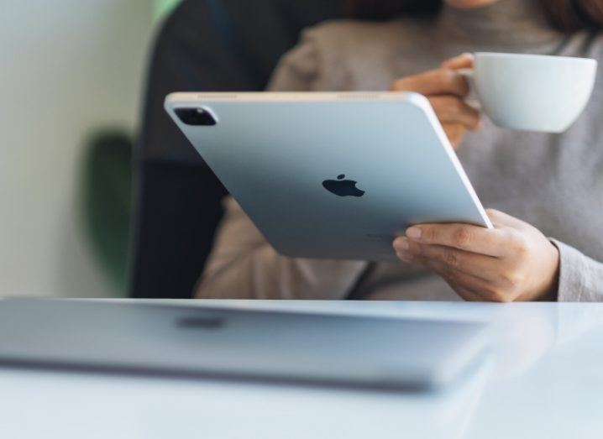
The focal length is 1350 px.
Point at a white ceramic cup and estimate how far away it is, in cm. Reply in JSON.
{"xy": [532, 89], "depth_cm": 108.8}
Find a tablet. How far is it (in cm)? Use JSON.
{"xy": [329, 168], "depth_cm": 96.7}
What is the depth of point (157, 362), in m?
0.767
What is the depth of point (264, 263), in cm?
137.1
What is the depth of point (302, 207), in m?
1.058
